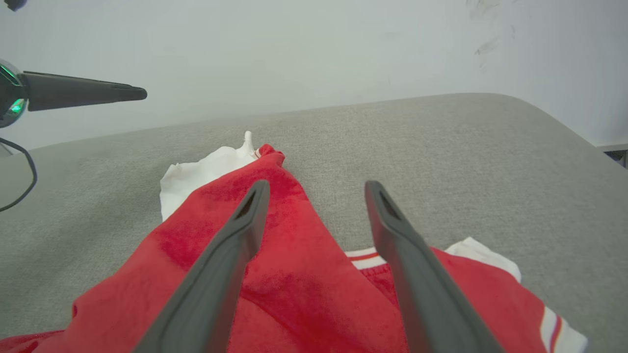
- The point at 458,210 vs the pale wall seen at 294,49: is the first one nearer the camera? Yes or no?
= Yes.
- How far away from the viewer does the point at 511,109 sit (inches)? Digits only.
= 13.5
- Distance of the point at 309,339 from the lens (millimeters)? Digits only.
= 134
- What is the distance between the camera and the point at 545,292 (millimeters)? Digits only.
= 153
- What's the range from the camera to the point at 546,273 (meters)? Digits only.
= 0.161
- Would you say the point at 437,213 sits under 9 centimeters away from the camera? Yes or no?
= No.
